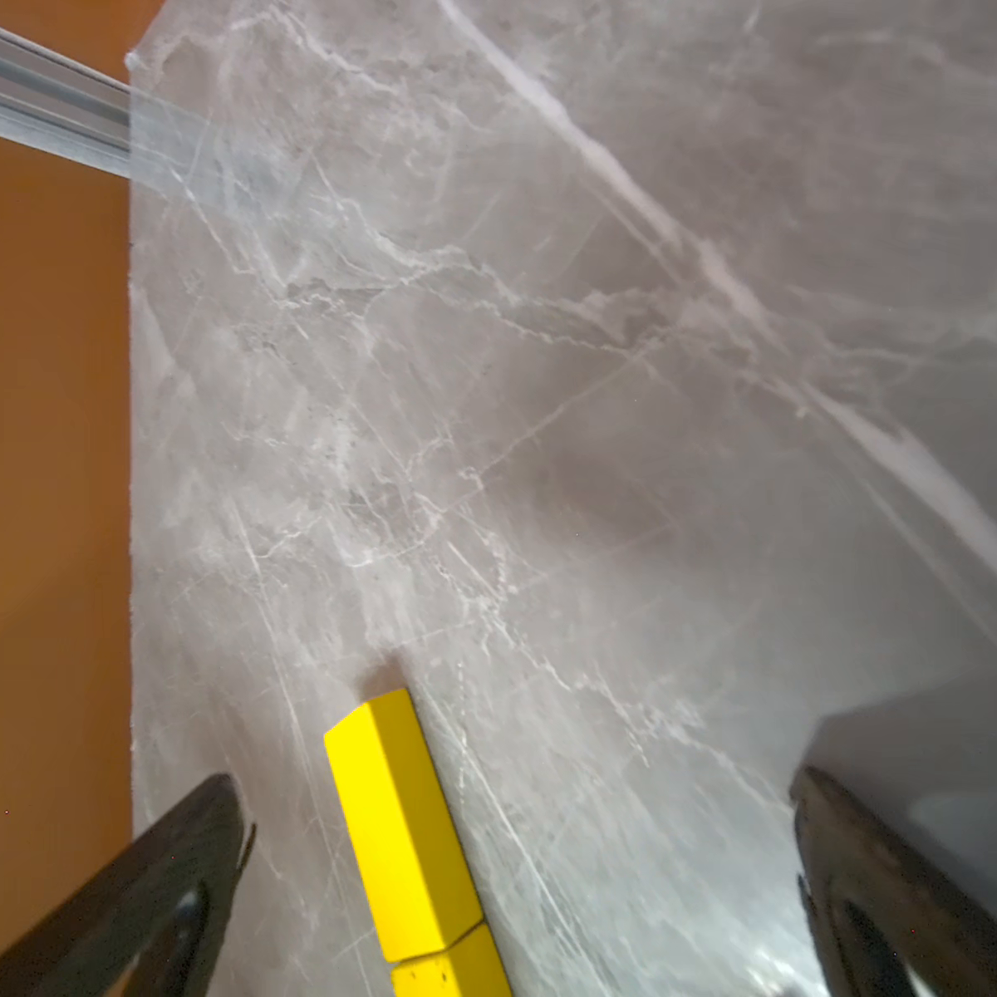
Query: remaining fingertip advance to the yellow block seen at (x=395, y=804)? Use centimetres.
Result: approximately 3.9 cm
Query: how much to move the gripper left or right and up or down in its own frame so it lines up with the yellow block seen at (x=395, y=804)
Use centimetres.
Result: 3.5 cm left and 5.4 cm down
